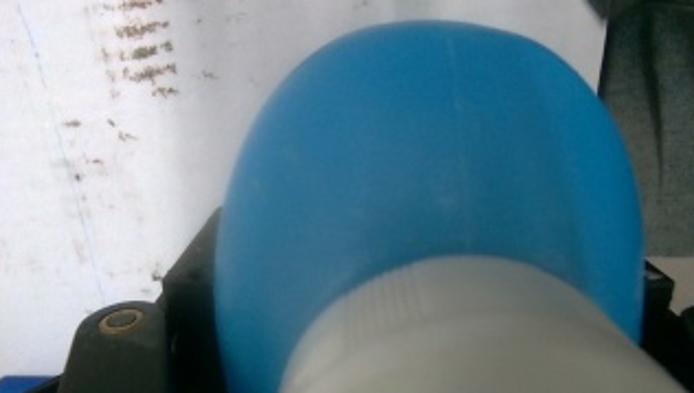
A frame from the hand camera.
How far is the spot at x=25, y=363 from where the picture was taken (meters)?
Depth: 0.329 meters.
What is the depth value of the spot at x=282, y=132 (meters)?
I'd say 0.088 meters.
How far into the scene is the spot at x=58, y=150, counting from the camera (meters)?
The spot at x=58, y=150 sits about 0.275 meters away.
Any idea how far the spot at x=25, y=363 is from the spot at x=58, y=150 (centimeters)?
Approximately 16.5 centimeters.
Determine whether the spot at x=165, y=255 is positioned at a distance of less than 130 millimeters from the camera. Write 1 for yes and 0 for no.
0
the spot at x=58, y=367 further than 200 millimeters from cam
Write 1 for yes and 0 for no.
1
